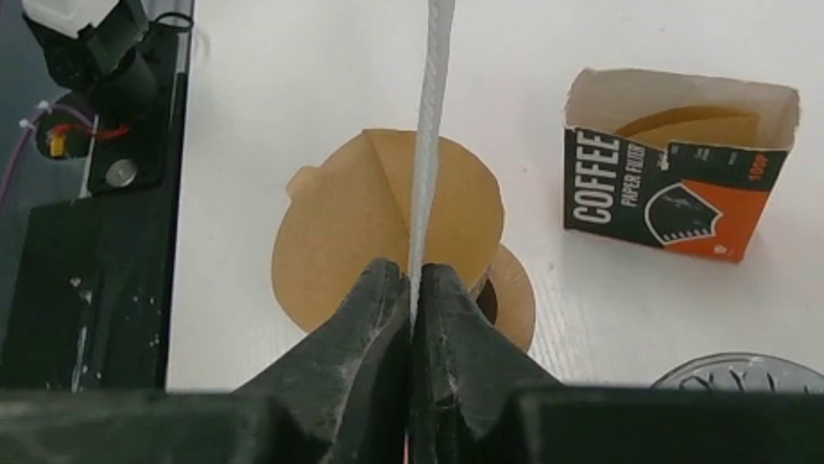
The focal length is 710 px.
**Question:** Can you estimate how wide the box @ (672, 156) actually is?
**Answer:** About 13.0 centimetres across.

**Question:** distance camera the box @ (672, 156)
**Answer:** Estimated at 44.0 centimetres.

